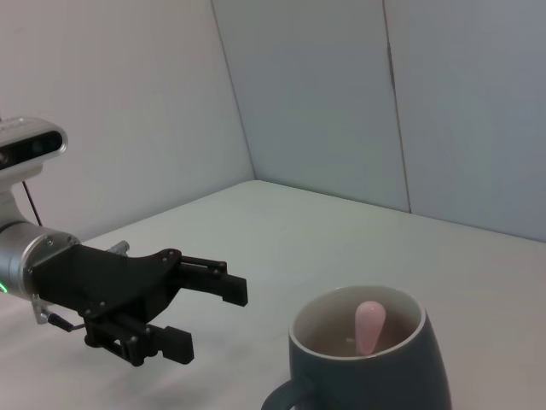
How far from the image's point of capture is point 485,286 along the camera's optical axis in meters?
0.464

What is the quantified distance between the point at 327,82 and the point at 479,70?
0.770 ft

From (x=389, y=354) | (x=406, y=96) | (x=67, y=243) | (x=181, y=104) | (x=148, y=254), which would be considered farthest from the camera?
(x=181, y=104)

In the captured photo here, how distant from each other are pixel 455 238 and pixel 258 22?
42.8cm

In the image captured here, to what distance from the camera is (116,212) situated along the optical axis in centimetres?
85.1

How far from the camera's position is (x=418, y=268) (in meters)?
0.520

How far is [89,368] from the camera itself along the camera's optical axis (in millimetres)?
469

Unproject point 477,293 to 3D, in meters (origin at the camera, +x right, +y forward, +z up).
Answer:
(0.174, 0.456, -0.077)

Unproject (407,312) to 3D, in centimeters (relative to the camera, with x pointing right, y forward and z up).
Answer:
(7.6, 30.7, -6.3)

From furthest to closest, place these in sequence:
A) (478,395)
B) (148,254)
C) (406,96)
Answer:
(148,254)
(406,96)
(478,395)

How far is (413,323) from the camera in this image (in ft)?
0.990

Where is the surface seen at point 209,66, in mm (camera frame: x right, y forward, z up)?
(-118, 886, 239)

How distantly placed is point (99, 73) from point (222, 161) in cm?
25.3

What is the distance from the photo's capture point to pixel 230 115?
3.039 ft

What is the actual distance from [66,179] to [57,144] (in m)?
0.420

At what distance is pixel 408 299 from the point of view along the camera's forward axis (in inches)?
12.13

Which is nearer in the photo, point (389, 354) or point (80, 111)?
point (389, 354)

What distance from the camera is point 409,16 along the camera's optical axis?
538mm

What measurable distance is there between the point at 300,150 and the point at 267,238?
0.189 metres

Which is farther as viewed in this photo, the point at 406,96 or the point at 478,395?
the point at 406,96

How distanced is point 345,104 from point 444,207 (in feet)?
0.605

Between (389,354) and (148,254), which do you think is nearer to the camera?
(389,354)

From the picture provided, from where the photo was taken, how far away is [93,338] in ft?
1.063
